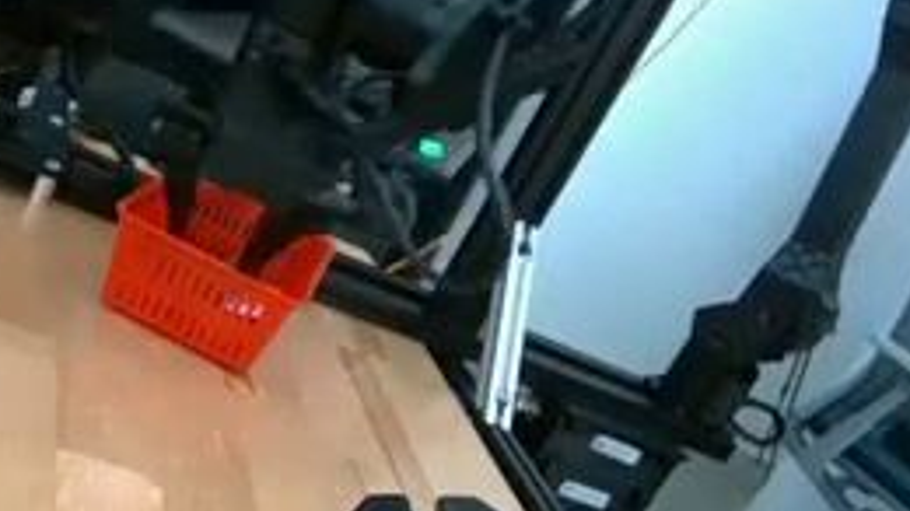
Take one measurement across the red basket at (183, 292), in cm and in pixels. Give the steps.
True size ≈ 10.6 cm
Edge pixels: (120, 221), (293, 311)
Apparent size = sqrt((293 - 120)^2 + (311 - 221)^2) = 195 px
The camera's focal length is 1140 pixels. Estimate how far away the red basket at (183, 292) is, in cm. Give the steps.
Depth = focal length * true size / apparent size = 1140 * 10.6 / 195 = 62.0 cm
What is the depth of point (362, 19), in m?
0.528
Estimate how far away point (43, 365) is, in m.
0.537
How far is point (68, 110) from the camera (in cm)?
75.5
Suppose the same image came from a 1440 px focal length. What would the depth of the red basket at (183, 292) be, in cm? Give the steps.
Depth = focal length * true size / apparent size = 1440 * 10.6 / 195 = 78.3 cm
